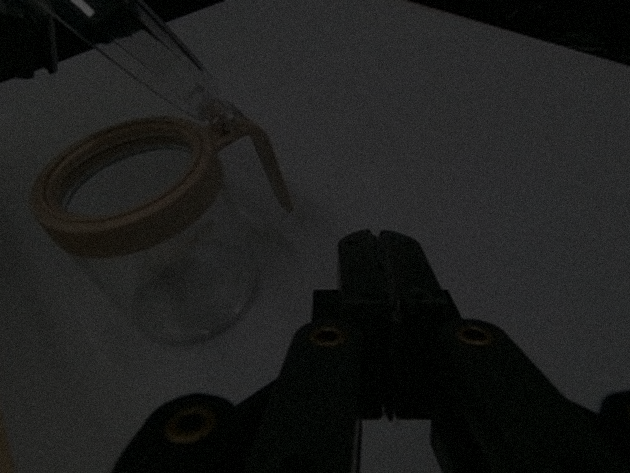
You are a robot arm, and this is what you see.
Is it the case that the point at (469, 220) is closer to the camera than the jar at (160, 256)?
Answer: no
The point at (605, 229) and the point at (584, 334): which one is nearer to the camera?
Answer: the point at (584, 334)
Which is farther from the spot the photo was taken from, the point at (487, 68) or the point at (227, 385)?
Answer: the point at (487, 68)
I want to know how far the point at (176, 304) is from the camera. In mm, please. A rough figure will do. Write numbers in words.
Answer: two hundred ten millimetres
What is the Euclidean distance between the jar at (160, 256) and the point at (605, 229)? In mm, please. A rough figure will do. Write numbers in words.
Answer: two hundred forty-six millimetres
